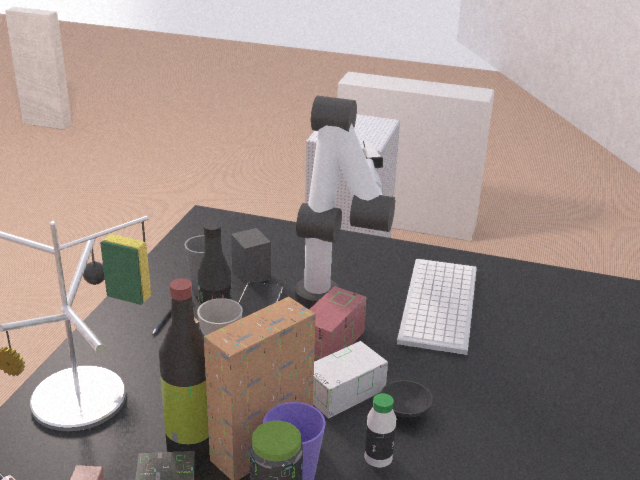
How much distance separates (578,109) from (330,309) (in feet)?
11.800

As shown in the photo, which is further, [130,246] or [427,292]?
[427,292]

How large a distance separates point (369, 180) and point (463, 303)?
0.323m

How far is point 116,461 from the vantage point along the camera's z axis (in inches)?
49.87

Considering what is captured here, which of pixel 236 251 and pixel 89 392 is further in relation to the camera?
pixel 236 251

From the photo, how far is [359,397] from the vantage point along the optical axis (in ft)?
4.566

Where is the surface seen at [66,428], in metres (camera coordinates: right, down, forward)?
(-0.401, 0.298, 1.314)

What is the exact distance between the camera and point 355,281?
5.678ft

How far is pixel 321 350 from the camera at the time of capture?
1469 mm

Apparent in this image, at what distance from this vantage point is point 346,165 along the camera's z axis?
1.529 metres

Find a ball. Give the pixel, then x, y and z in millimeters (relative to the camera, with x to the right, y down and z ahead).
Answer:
[94,273], at (-387, 57, 1423)

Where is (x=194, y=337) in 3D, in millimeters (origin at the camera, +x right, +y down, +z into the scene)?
(-178, 138, 1178)

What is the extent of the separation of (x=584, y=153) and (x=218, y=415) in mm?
3615

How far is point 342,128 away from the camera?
60.06 inches

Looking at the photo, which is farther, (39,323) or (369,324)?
(369,324)

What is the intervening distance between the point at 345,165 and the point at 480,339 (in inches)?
16.35

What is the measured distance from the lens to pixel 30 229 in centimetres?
351.7

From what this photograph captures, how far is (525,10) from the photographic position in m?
5.141
